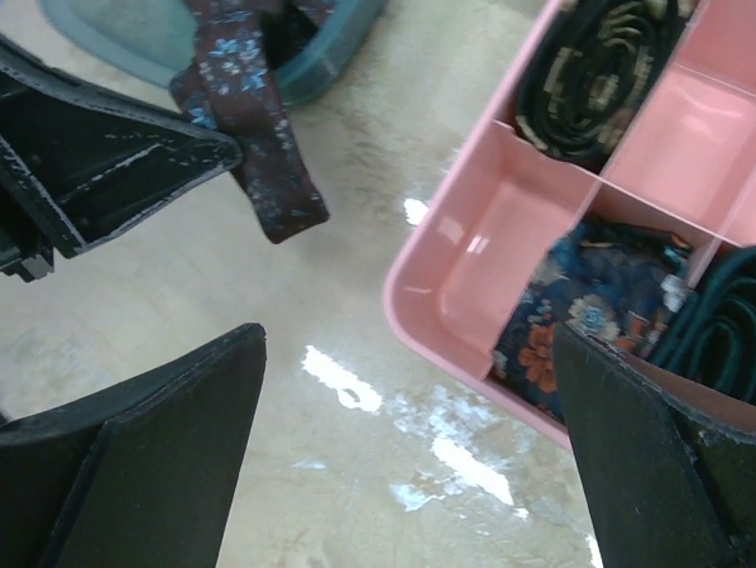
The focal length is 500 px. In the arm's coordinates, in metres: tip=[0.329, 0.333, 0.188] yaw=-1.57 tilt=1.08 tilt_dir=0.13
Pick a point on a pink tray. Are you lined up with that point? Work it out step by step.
Pink tray: at (708, 166)
Going straight down, the gripper lands at: (466, 348)
Error right in the picture ~ 0.142 m
Error up in the picture ~ 0.106 m
Picture right, in the arm's axes = (cos(yaw), sin(yaw)) = (cos(-1.57), sin(-1.57)) = (0.001, -1.000)
Picture up, in the arm's axes = (-sin(yaw), cos(yaw)) = (1.000, 0.001)
Move = error right * picture right + error up * picture up = 0.142 * (0.001, -1.000) + 0.106 * (1.000, 0.001) = (0.106, -0.142) m
New position = tip + move = (0.329, 0.333) + (0.106, -0.142) = (0.435, 0.191) m
Length of the move = sqrt(0.106**2 + (-0.142)**2) = 0.177 m
Lined up (within 0.02 m)? 0.177 >= 0.02, so no
